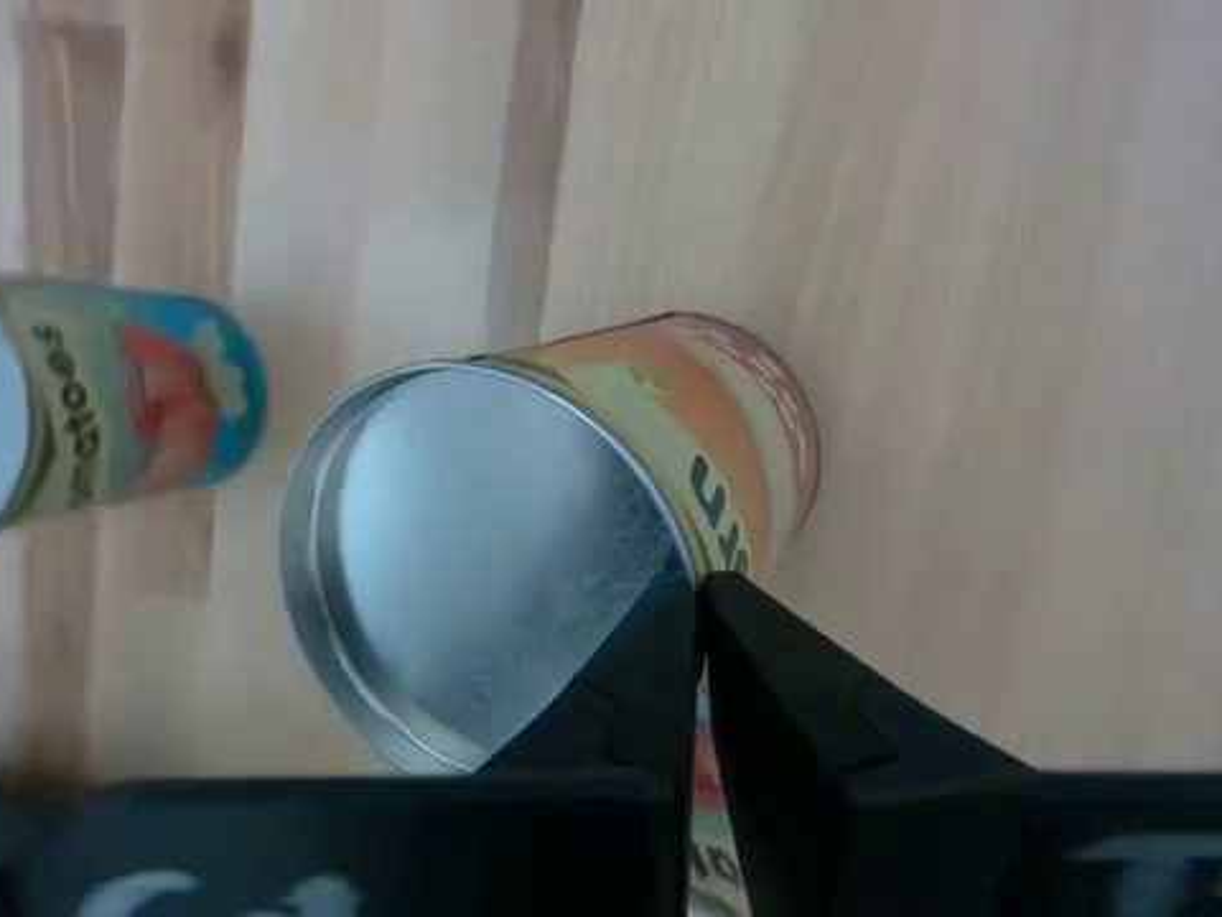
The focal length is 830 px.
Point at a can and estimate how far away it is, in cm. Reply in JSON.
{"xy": [16, 396], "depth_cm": 18.3}
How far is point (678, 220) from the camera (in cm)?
21.0
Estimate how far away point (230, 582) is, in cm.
28.5
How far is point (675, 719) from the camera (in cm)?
6.7
